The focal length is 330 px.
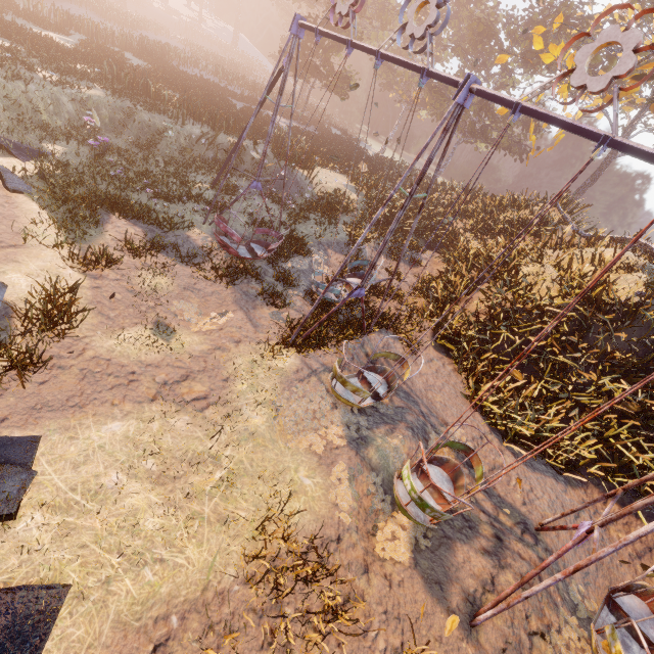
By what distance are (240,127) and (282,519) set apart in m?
21.0

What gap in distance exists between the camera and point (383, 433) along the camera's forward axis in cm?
734

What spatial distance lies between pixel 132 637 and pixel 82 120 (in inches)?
666

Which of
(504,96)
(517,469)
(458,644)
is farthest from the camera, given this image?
(517,469)

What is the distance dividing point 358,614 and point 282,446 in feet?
9.11

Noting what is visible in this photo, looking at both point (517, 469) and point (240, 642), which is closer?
point (240, 642)

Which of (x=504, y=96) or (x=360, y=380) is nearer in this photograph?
(x=504, y=96)

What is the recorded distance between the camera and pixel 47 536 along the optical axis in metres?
3.87

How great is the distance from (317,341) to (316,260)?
224 inches

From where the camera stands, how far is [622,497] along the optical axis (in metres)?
8.41

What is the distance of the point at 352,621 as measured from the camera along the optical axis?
440 cm

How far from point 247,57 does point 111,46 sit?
4689cm

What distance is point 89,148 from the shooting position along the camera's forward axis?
12148mm

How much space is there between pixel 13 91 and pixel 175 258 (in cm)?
906

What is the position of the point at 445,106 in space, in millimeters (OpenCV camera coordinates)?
(14009, -26138, 38812)

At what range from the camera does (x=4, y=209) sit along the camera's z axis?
7.85m

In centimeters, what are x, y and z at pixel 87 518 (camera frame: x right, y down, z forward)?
(-303, 243, 414)

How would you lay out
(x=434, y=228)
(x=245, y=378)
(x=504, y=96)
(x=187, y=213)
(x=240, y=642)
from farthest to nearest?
(x=434, y=228) → (x=187, y=213) → (x=245, y=378) → (x=504, y=96) → (x=240, y=642)

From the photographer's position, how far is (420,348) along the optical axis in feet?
34.8

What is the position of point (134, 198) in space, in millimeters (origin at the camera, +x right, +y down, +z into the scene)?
(-6029, -4014, 10234)

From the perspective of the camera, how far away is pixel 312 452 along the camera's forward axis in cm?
646

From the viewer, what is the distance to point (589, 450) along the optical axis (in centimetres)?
837

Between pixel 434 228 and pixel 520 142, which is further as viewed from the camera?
pixel 520 142
